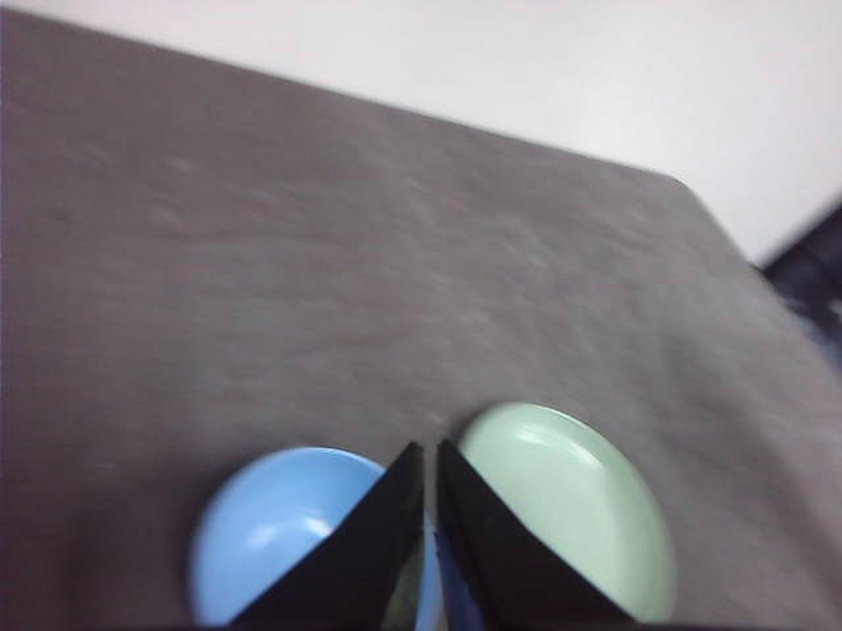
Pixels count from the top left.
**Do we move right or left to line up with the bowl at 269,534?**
Left.

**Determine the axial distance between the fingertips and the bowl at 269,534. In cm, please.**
19.0 cm.

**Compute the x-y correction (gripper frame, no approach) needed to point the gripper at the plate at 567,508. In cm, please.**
Right: 11.4 cm and down: 25.6 cm.

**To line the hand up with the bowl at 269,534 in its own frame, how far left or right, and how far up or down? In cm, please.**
Left: 9.9 cm and down: 18.1 cm.

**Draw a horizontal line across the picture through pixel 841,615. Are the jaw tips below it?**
No.

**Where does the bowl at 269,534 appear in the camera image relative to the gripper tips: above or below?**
Below.

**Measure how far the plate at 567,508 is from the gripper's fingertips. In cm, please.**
41.8 cm.

